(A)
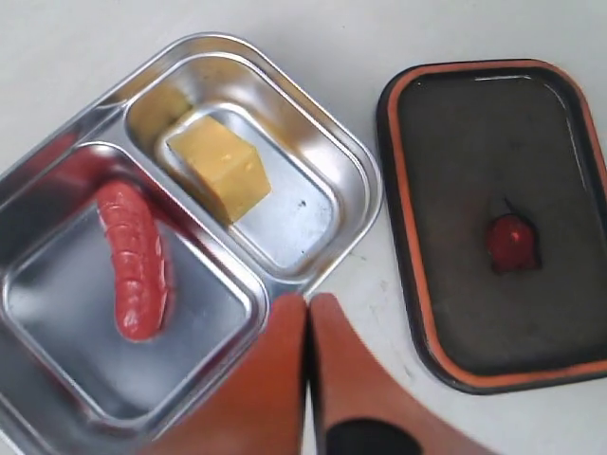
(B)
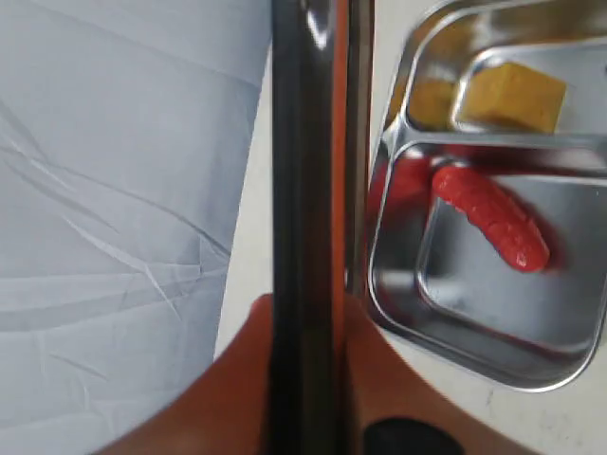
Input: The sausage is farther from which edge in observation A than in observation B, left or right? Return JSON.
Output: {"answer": "right"}
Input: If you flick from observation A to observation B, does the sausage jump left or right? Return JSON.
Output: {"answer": "right"}
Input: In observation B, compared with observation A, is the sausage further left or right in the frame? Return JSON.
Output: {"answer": "right"}
